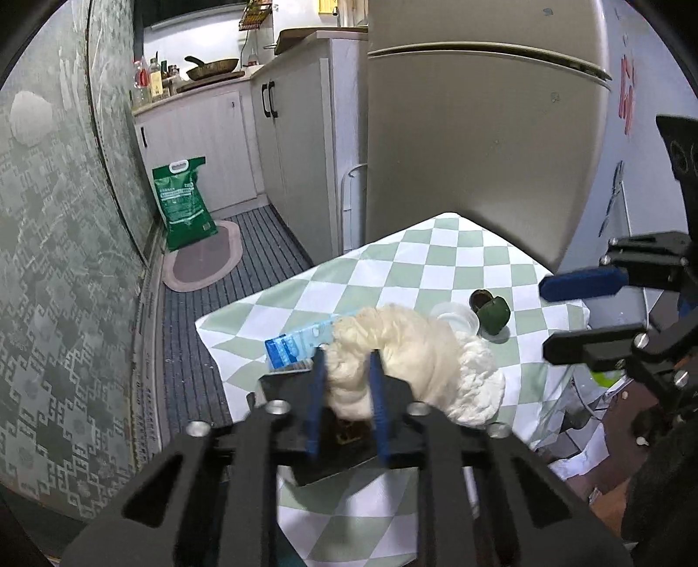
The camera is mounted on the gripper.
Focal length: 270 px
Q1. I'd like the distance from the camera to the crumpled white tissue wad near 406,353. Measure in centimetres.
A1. Around 12.1cm

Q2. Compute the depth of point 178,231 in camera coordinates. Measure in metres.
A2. Around 1.075m

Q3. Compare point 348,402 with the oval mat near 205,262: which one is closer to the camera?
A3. Point 348,402

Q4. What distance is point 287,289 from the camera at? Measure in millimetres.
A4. Around 218mm

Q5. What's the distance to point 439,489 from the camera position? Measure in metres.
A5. Around 0.045m

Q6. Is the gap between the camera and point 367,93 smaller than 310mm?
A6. No

